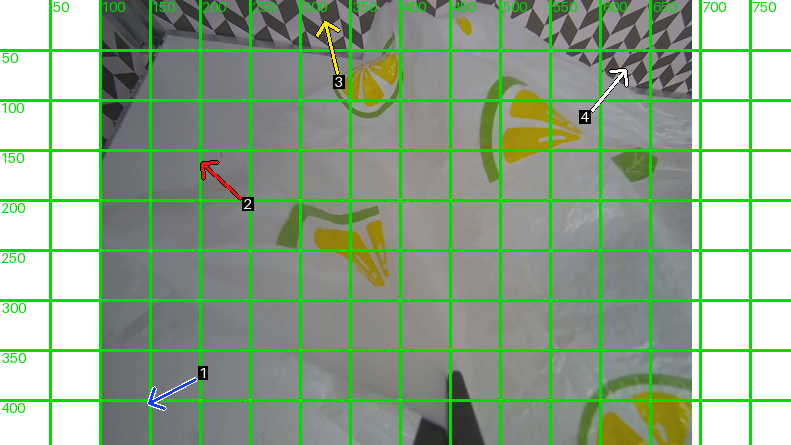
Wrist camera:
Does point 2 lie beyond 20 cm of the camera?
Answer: Yep.
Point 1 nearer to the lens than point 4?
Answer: Yep.
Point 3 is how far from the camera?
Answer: 35.6 cm.
